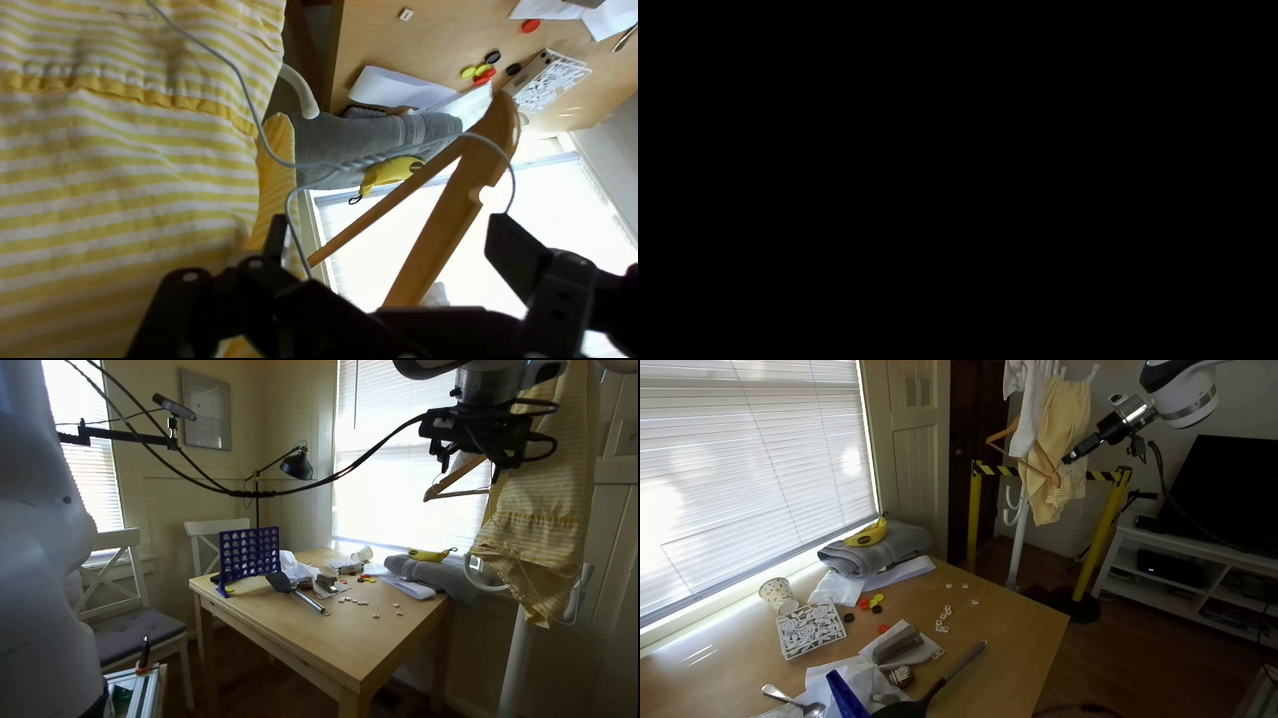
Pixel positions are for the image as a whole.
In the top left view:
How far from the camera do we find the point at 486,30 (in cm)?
70.0

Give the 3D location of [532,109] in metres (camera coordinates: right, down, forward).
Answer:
(0.534, -0.183, 0.927)

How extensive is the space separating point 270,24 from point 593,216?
4.124ft

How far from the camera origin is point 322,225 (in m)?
1.01

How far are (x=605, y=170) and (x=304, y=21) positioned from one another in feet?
3.54

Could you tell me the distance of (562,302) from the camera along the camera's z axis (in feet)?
0.29

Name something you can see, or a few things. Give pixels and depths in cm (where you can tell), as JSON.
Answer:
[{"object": "banana-shaped pouch", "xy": [391, 171], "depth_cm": 85.3}, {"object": "striped garment", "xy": [124, 199]}]

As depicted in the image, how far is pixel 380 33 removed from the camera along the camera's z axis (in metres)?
0.65

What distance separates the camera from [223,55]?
16.9cm

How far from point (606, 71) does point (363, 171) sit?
2.150ft

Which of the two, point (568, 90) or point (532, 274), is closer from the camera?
point (532, 274)

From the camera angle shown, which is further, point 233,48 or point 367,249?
point 367,249

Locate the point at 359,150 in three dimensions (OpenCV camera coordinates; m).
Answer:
(0.083, -0.069, 0.808)

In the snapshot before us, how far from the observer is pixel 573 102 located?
1.02m

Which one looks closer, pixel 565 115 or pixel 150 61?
pixel 150 61

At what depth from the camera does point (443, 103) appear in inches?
34.38

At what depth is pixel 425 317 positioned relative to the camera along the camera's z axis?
0.305ft

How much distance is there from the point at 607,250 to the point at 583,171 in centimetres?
25.6
